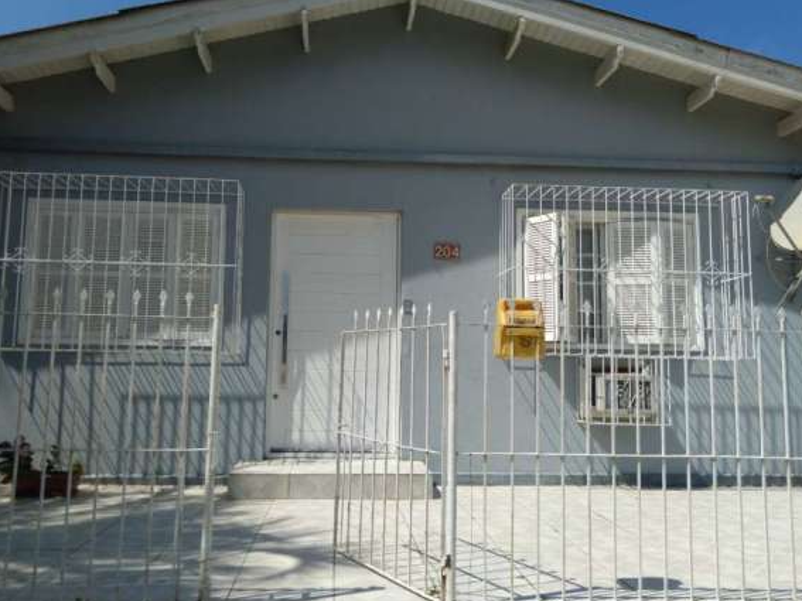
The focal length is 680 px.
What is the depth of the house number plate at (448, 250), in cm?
660.9
